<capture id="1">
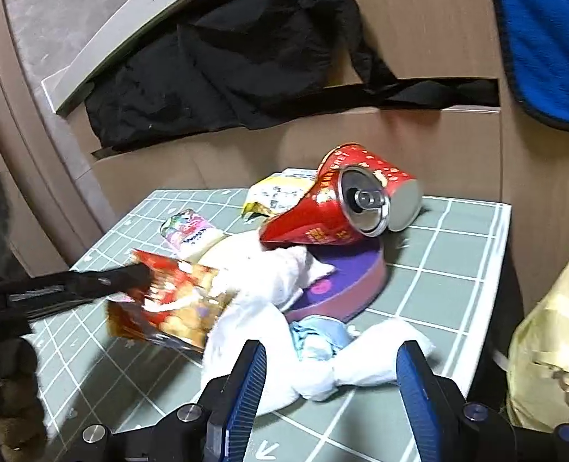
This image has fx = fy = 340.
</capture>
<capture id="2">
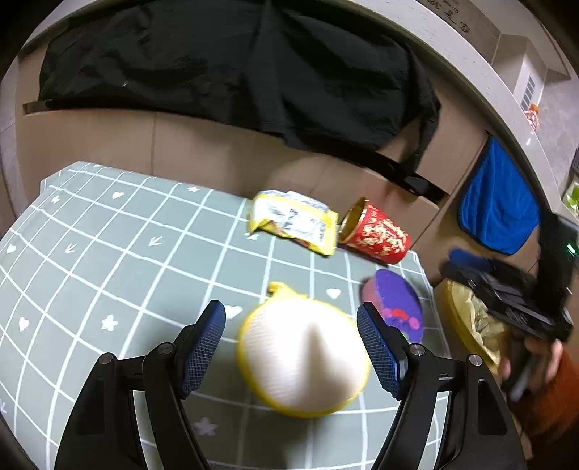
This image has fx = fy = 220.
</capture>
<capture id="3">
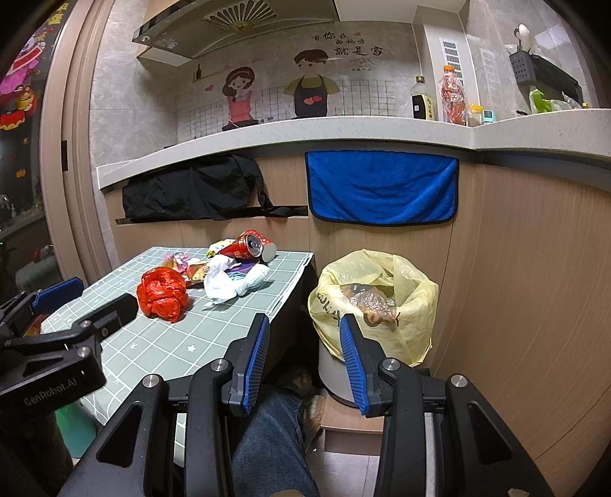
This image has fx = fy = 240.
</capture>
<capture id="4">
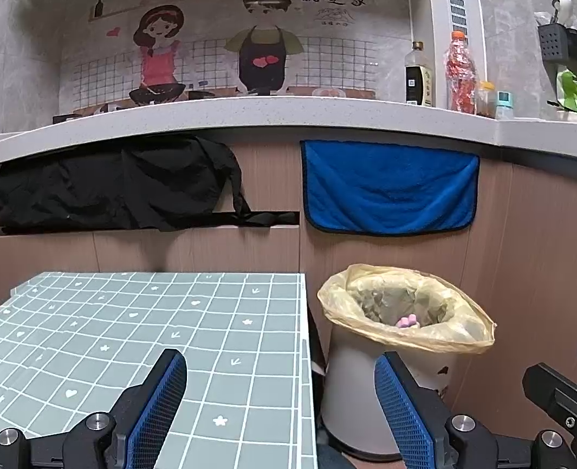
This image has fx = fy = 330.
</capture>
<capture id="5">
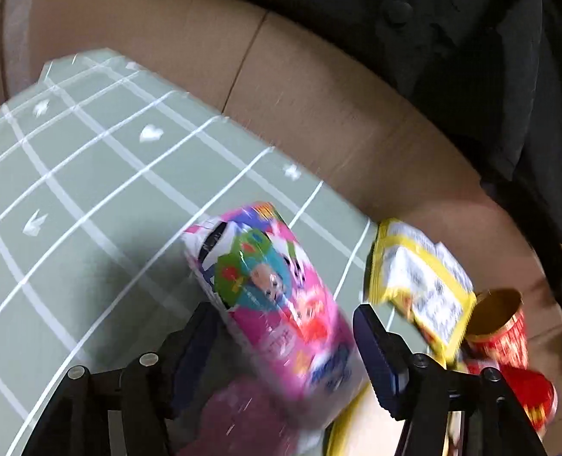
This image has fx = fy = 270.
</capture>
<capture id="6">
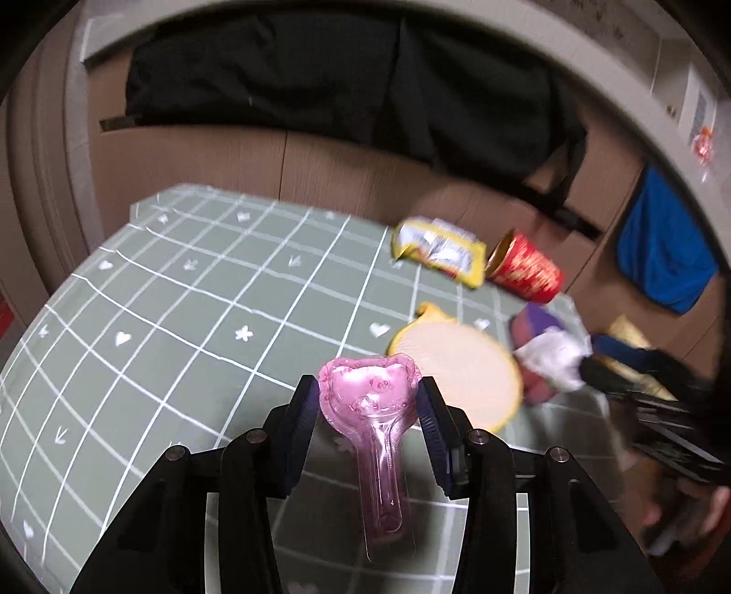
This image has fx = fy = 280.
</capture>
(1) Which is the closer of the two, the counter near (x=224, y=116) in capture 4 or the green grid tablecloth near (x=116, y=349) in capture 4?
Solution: The green grid tablecloth.
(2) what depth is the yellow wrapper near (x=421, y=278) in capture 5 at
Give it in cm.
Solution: 16.1 cm.
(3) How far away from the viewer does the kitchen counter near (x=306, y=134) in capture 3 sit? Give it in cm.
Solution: 47.9 cm.
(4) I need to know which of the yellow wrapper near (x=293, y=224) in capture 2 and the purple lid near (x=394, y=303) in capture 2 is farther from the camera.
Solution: The yellow wrapper.
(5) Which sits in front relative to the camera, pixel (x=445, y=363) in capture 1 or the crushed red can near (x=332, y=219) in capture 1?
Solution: Pixel (x=445, y=363) in capture 1.
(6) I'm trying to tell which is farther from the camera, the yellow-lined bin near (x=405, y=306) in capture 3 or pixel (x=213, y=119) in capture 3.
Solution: Pixel (x=213, y=119) in capture 3.
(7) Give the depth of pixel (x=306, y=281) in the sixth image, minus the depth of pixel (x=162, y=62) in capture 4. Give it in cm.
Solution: -80.6 cm.
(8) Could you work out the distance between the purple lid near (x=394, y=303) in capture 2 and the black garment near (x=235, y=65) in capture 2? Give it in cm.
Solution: 29.5 cm.
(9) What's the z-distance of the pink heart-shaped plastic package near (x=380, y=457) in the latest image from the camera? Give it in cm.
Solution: 11.1 cm.
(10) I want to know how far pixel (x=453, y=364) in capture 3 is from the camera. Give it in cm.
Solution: 49.8 cm.
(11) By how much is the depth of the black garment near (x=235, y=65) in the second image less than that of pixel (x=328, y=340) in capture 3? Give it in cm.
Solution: 27.0 cm.
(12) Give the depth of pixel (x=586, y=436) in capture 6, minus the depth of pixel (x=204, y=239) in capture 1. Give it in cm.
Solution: -17.5 cm.
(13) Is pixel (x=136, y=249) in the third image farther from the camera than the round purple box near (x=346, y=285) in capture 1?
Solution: Yep.
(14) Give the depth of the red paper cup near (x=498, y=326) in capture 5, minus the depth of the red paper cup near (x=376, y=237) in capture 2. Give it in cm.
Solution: -10.1 cm.
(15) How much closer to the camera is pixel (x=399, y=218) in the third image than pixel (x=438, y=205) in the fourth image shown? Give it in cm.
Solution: 10.1 cm.
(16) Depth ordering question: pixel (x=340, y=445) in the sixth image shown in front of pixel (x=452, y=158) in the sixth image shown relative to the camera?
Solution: Yep.
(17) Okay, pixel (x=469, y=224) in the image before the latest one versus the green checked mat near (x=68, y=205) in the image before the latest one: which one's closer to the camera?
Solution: The green checked mat near (x=68, y=205) in the image before the latest one.
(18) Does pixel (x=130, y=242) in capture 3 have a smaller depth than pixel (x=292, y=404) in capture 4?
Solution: Nope.
